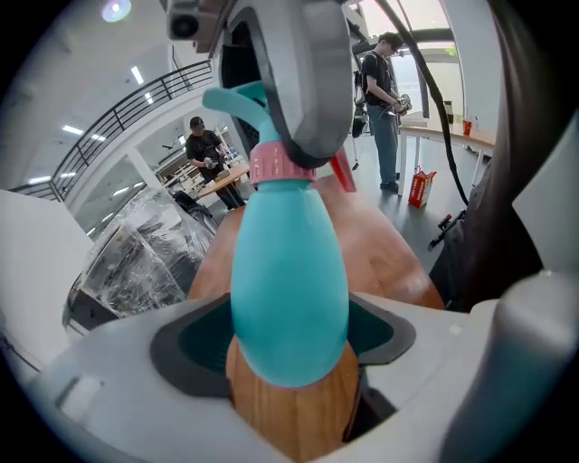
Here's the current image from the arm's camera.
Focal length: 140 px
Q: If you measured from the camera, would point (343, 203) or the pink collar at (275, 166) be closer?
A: the pink collar at (275, 166)
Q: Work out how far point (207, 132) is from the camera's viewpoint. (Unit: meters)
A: Around 1.404 meters.
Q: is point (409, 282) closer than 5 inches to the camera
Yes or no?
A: no
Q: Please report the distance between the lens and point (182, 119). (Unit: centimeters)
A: Roughly 220.0 centimeters.
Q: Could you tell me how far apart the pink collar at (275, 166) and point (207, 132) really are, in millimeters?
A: I get 2097 millimeters.
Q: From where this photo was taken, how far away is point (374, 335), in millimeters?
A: It's 46 millimeters away.
